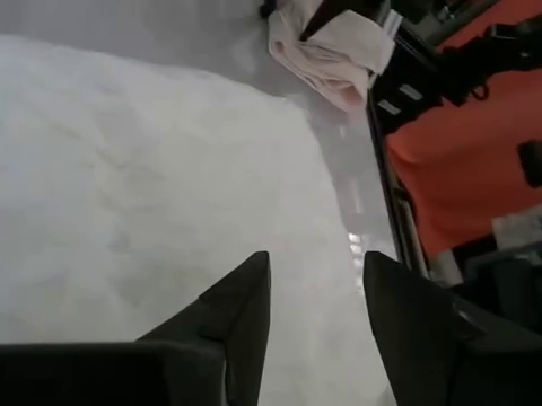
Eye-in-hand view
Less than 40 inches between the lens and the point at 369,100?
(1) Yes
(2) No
(1)
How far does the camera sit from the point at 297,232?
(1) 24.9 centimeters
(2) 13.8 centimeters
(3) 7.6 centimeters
(1)
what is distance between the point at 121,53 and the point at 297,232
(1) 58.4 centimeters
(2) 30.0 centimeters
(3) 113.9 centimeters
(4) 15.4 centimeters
(4)
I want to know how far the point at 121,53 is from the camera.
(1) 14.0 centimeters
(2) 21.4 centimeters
(2)
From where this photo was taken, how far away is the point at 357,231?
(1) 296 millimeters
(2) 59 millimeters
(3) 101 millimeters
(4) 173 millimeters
(1)
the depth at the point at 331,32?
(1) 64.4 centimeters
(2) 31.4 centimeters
(2)
